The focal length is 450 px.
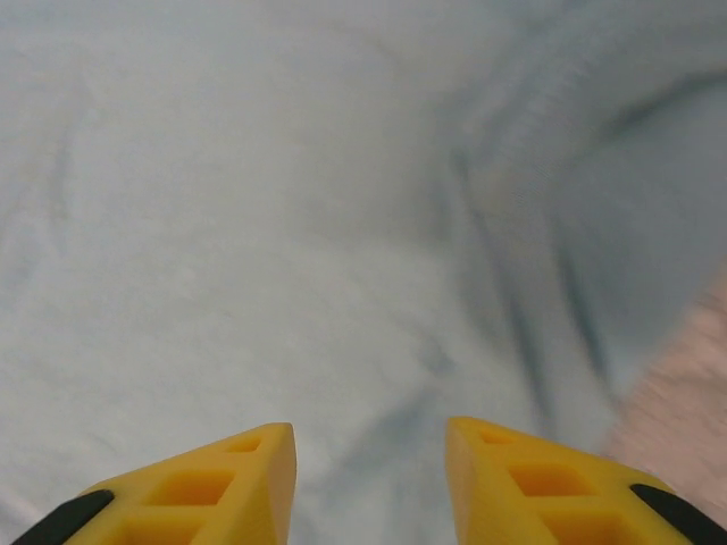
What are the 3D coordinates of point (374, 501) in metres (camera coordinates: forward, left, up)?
(0.169, -0.004, -0.088)

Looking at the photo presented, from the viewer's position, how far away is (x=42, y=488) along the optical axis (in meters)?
0.202

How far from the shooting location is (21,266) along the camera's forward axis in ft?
0.668

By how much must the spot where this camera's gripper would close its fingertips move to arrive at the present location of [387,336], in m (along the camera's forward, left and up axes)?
(0.073, -0.008, 0.012)

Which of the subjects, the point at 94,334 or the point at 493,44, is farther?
the point at 94,334

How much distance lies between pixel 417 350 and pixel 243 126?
11.2 centimetres

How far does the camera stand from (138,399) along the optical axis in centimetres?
19.1

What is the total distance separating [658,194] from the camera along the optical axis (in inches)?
5.78

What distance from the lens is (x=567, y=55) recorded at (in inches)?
5.97

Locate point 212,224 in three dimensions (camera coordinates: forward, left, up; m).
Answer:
(0.182, 0.063, 0.020)

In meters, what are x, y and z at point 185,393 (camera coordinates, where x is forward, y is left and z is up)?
(0.185, 0.075, -0.051)

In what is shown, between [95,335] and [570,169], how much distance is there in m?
0.205

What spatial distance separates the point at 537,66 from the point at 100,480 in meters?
0.247

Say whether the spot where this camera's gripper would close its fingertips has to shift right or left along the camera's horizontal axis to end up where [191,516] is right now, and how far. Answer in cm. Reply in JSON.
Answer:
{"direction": "left", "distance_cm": 2.5}

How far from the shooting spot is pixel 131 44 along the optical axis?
0.188 meters

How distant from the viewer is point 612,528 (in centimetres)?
5.9

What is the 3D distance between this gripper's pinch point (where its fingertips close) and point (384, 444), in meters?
0.081

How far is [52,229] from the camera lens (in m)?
0.199

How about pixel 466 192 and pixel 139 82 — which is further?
pixel 139 82

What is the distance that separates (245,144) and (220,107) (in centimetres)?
1.9

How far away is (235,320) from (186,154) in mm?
72

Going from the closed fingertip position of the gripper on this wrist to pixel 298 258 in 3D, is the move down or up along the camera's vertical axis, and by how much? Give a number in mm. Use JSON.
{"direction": "up", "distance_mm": 41}

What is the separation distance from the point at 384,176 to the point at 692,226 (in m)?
0.105

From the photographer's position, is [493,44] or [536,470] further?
[493,44]

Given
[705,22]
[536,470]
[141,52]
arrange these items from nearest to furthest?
[536,470], [705,22], [141,52]

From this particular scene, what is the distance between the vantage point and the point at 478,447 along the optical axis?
0.249ft

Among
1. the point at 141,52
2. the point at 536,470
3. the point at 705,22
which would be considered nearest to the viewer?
the point at 536,470
